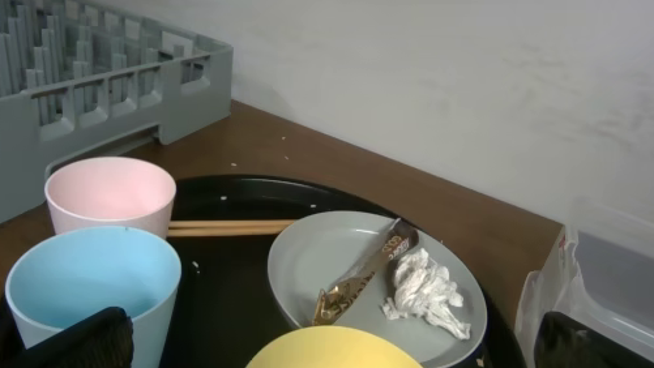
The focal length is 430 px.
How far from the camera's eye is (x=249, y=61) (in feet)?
2.25

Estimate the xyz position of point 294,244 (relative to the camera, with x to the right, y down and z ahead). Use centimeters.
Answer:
(-3.0, 5.6, 39.2)

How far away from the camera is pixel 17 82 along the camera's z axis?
516mm

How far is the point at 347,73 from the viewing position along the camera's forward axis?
63.1 cm

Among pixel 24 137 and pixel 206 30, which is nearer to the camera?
pixel 24 137

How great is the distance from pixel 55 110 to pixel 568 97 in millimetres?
575

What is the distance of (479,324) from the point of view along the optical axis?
339 mm

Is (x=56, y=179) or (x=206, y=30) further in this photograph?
(x=206, y=30)

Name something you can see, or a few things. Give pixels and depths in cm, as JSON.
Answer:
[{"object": "bowl", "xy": [336, 367], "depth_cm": 26.4}, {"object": "blue cup", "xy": [94, 289], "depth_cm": 24.7}]

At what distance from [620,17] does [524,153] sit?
194 millimetres

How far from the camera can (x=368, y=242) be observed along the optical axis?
0.43 m

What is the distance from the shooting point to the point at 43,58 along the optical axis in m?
0.52

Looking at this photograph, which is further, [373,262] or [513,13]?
[513,13]

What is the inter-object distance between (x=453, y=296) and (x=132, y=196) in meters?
0.27

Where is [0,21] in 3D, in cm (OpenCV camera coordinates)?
(-47.6, -23.7, 61.3)

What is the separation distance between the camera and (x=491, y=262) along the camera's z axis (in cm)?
46.3

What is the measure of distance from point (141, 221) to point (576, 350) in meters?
0.24

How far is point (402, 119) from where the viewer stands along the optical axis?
2.054 ft
